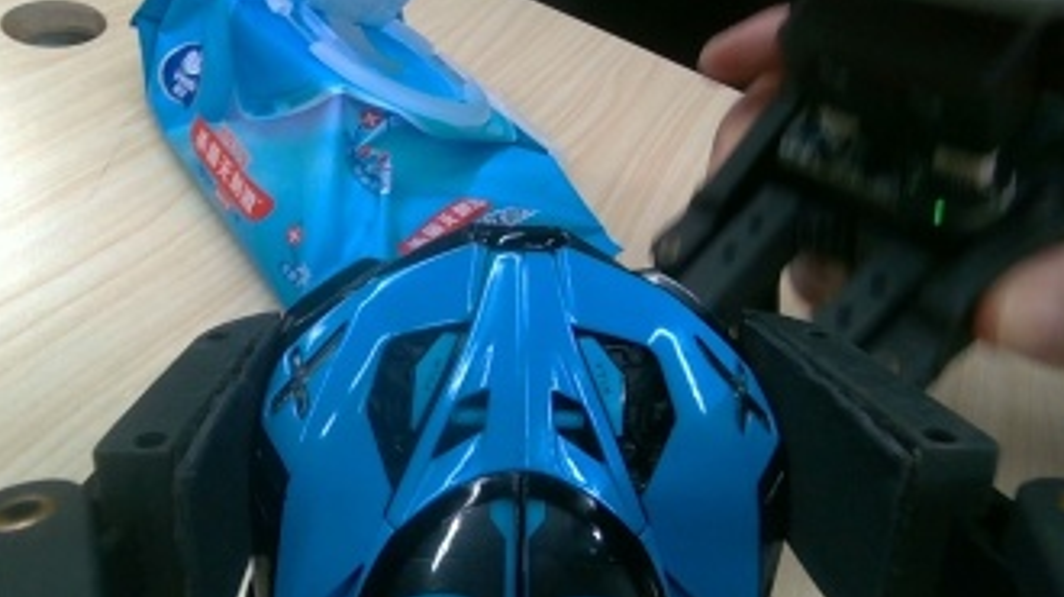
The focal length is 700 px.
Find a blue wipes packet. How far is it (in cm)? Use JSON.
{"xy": [340, 133], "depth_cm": 22.7}
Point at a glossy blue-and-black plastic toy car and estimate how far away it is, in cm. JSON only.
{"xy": [517, 472], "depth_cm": 7.3}
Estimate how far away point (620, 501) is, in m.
0.073
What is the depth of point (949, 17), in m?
0.128
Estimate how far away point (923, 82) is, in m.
0.129
